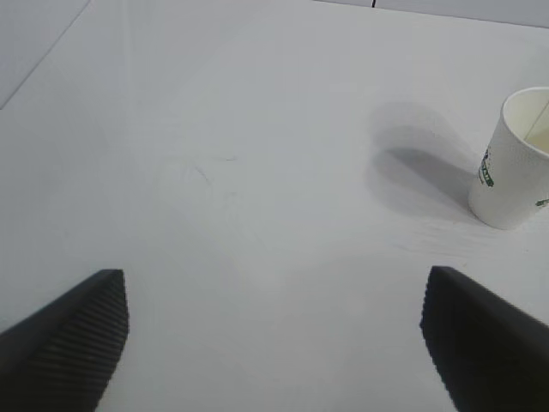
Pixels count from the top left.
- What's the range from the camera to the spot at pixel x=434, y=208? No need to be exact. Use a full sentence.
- The distance from the camera to the spot at pixel x=434, y=208 is 0.45m.
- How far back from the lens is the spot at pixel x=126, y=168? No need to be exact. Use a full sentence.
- From where the picture was taken, the spot at pixel x=126, y=168 is about 0.46m away.
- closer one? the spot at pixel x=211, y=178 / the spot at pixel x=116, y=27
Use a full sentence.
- Between the spot at pixel x=211, y=178 and the spot at pixel x=116, y=27, the one more in the foreground is the spot at pixel x=211, y=178.
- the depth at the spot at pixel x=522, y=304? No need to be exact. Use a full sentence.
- From the viewpoint of this photo, the spot at pixel x=522, y=304 is 0.39m away.
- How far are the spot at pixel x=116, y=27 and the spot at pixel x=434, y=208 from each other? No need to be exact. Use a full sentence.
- The real-world distance between the spot at pixel x=116, y=27 and the spot at pixel x=434, y=208 is approximately 0.47m.
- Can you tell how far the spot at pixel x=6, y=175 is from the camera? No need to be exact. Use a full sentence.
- From the viewpoint of this photo, the spot at pixel x=6, y=175 is 0.45m away.
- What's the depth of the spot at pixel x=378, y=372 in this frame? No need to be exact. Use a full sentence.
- From the viewpoint of this photo, the spot at pixel x=378, y=372 is 0.35m away.
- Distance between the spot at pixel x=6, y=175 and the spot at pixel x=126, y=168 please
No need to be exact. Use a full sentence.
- The Euclidean distance from the spot at pixel x=6, y=175 to the spot at pixel x=126, y=168 measures 0.12m.
